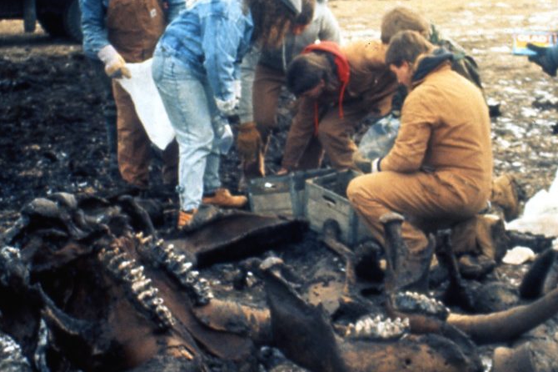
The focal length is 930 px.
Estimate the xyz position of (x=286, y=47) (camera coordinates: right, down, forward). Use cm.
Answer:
(5, -96, 648)

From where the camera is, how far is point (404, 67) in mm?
5078

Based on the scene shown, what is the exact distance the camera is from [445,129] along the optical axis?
4957mm

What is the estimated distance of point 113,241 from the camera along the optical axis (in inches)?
152

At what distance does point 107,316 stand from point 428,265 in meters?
1.57

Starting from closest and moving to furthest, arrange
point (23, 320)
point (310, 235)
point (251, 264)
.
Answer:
point (23, 320) < point (251, 264) < point (310, 235)

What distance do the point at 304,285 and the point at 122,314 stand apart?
1.49 meters

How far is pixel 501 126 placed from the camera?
28.0ft

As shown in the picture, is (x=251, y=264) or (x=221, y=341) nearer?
(x=221, y=341)

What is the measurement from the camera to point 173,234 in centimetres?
582

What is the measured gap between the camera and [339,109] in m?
6.29

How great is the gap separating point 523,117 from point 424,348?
544cm

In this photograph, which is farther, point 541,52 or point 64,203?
point 541,52

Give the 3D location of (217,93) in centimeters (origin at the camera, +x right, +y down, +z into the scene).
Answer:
(-36, -55, 552)

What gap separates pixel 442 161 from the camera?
5.05 meters

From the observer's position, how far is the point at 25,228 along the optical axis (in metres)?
3.74

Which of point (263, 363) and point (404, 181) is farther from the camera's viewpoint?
point (404, 181)

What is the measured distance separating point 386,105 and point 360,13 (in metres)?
10.3

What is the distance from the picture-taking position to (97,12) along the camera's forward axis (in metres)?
6.40

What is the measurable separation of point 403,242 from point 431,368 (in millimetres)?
800

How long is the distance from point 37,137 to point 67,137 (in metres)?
0.27

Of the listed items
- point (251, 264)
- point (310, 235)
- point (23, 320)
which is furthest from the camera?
point (310, 235)

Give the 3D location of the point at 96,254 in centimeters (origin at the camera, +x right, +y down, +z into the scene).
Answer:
(-73, 27, 377)
